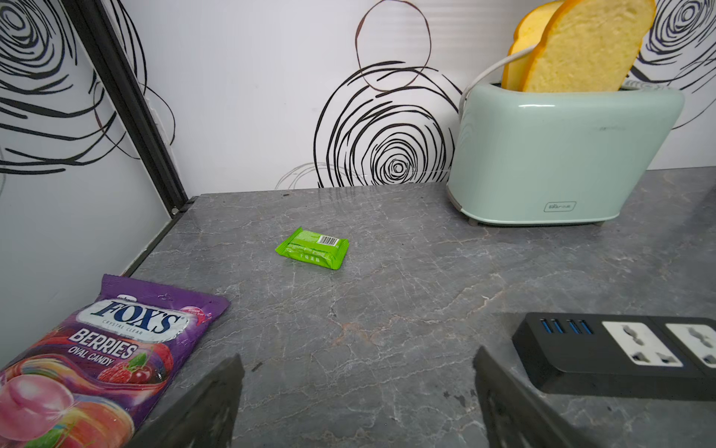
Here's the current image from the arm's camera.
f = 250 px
Question: The black power strip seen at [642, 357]: how far in front of the fingers, along the direction the hand points?
A) 10.6 centimetres
B) 6.2 centimetres
Answer: B

Question: sideways offset the black power strip vs gripper
A) right 21.2 centimetres
B) left 21.2 centimetres
Answer: A

